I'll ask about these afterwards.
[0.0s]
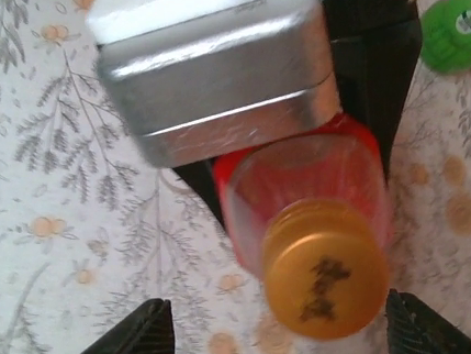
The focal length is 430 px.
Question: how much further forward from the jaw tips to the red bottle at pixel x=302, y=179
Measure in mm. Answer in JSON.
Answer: {"answer_mm": 43}

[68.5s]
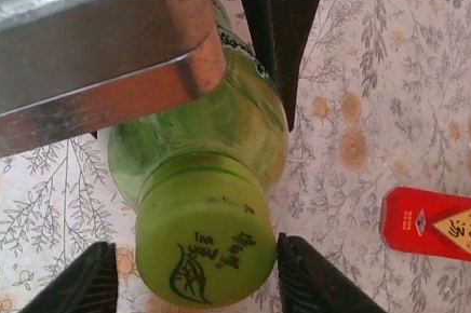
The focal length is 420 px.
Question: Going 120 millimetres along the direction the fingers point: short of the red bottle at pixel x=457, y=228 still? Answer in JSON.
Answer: {"answer": true}

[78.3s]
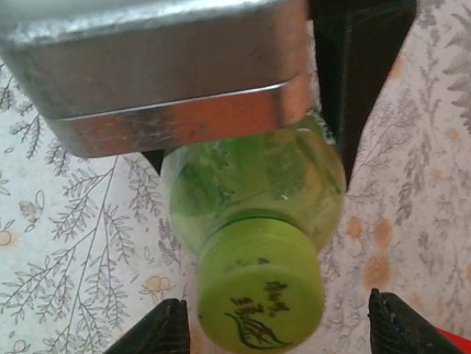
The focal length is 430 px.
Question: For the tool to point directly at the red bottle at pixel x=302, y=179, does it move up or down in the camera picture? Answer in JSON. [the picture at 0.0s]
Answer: {"answer": "up"}

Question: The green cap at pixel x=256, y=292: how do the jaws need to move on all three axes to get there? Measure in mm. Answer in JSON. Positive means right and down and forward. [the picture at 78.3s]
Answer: {"right_mm": -5, "down_mm": -8, "forward_mm": -1}

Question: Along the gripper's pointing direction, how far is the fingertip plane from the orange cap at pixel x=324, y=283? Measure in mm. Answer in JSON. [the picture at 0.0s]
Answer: {"answer_mm": 5}

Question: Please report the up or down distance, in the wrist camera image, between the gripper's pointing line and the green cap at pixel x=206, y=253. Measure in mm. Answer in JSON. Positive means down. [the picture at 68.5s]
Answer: {"down_mm": -9}

